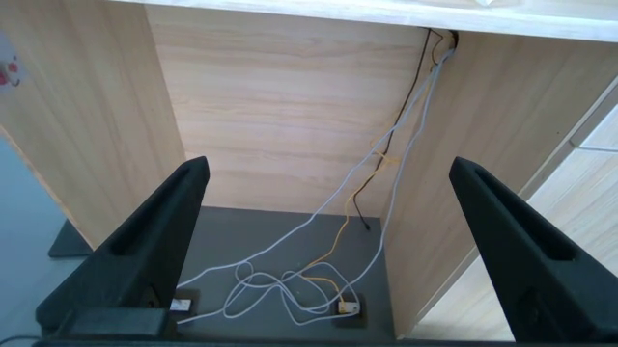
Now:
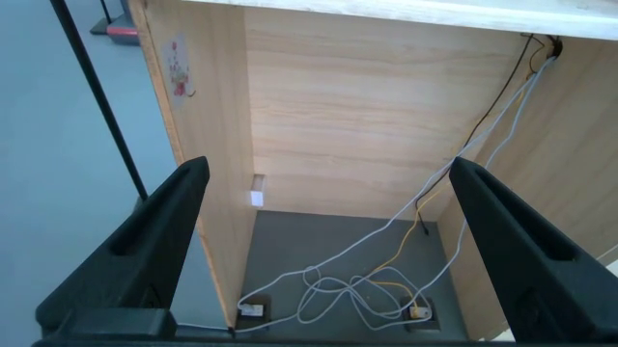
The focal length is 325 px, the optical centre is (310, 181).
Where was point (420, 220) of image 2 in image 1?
[359, 215]
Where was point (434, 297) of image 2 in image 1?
[365, 292]
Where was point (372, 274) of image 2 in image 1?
[305, 269]
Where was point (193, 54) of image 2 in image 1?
[19, 40]
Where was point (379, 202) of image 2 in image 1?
[319, 198]
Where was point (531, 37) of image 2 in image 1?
[430, 29]
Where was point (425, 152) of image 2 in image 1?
[353, 147]
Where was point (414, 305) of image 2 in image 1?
[341, 299]
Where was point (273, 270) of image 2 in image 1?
[207, 264]
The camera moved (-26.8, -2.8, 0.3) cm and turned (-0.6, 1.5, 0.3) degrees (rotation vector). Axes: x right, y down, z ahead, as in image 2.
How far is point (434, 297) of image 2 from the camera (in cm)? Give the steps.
Match in image 1: (365, 292)
Lens distortion: small
With the camera's turn undone = (365, 292) rotated by (0.6, -1.5, -0.3) degrees = (357, 288)
Parallax in x = 357 - 434 = -77 px
Pixels from centre = 357 - 310 = 47 px
Depth = (focal length * move right - pixels from centre * move ahead) / parallax = (325 * (-26.8) - 47 * 0.3) / (-77) = (-8710 - 14.1) / (-77) = -8724.1 / (-77) = 113.3 cm
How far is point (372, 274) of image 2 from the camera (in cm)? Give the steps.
Match in image 1: (305, 269)
Lens distortion: small
With the camera's turn undone = (305, 269) rotated by (0.6, -1.5, -0.3) degrees = (297, 265)
Parallax in x = 297 - 372 = -75 px
Pixels from centre = 297 - 310 = -13 px
Depth = (focal length * move right - pixels from centre * move ahead) / parallax = (325 * (-26.8) - (-13) * 0.3) / (-75) = (-8710 - (-3.9)) / (-75) = -8706.1 / (-75) = 116.1 cm
